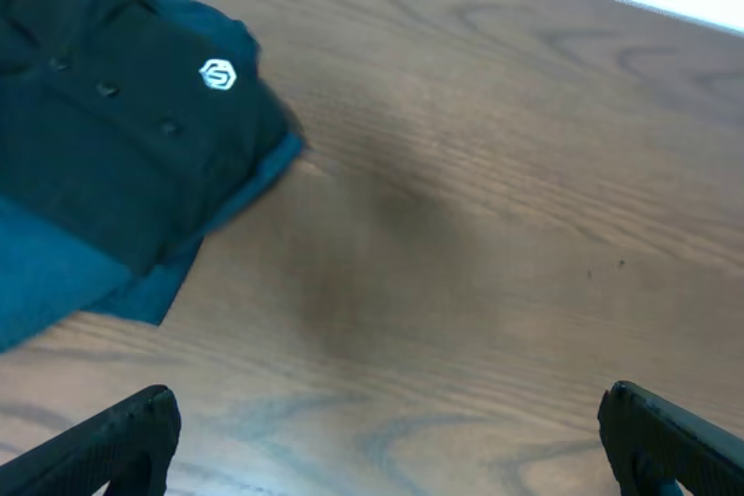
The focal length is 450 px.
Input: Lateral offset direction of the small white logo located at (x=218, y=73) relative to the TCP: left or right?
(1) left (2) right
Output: (1)
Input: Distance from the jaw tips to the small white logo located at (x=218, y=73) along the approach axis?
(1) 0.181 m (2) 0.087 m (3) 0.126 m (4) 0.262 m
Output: (4)
